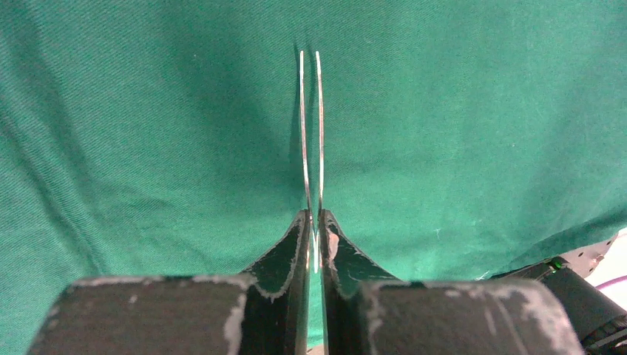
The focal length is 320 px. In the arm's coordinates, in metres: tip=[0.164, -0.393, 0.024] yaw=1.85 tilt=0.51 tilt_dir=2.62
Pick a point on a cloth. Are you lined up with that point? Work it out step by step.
Cloth: at (475, 86)
Going straight down, the gripper lands at: (305, 204)
Error right in the image ≈ 0.091 m
Error up in the image ≈ 0.049 m
Image right, in the arm's axes = (cos(yaw), sin(yaw)) = (cos(1.85), sin(1.85)) = (-0.276, 0.961)
Image up, in the arm's axes = (-sin(yaw), cos(yaw)) = (-0.961, -0.276)
Move = error right · image right + error up · image up = 0.091 · (-0.276, 0.961) + 0.049 · (-0.961, -0.276) = (-0.072, 0.074) m
New position = tip + move = (0.164, -0.393) + (-0.072, 0.074) = (0.092, -0.319) m
Length of the move = √((-0.072)² + 0.074²) = 0.103 m
Lined up (within 0.02 m)? 0.103 ≥ 0.02, so no
